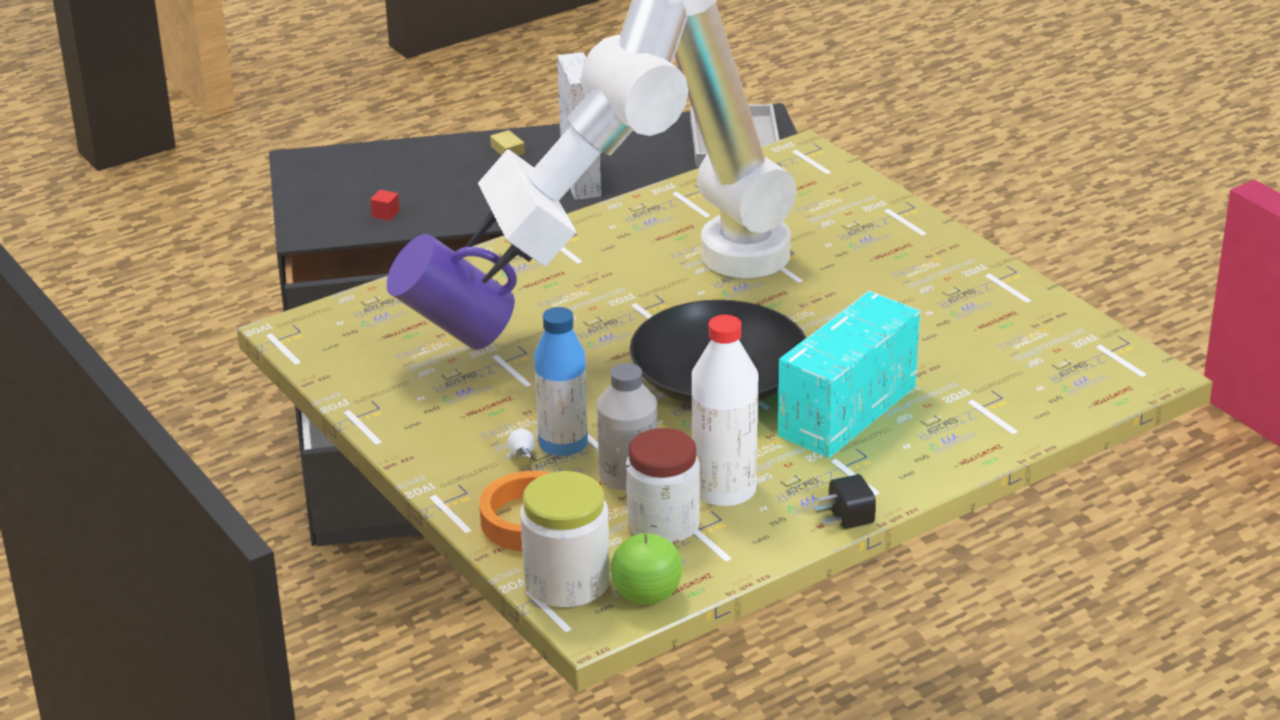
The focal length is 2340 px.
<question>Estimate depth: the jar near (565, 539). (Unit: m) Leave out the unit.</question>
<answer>2.09</answer>
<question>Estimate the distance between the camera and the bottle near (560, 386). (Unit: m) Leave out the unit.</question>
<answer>2.30</answer>
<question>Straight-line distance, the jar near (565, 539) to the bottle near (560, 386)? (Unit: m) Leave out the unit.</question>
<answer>0.24</answer>
